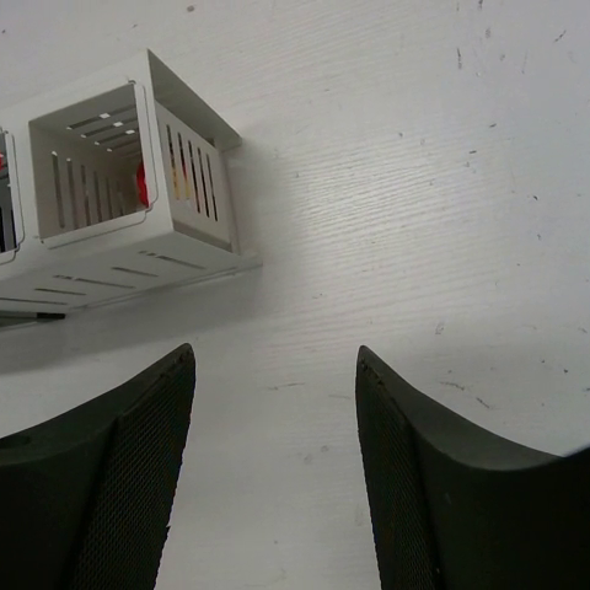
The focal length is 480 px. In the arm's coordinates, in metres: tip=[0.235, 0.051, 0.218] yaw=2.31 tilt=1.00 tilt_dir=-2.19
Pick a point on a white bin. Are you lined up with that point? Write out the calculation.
White bin: at (54, 234)
Going straight down, the gripper lands at: (375, 348)
Offset right in the image: about -0.173 m
Offset up in the image: about 0.067 m
Image right, in the arm's axes = (cos(yaw), sin(yaw)) = (cos(2.31), sin(2.31)) = (-0.674, 0.739)
Image up, in the arm's axes = (-sin(yaw), cos(yaw)) = (-0.739, -0.674)
Move = offset right * image right + offset up * image up = -0.173 * (-0.674, 0.739) + 0.067 * (-0.739, -0.674) = (0.067, -0.173) m
Goal = tip + move = (0.235, 0.051) + (0.067, -0.173) = (0.302, -0.122) m
Length of the move = sqrt(0.067^2 + (-0.173)^2) = 0.186 m
Lined up (within 0.02 m)? 0.186 >= 0.02, so no
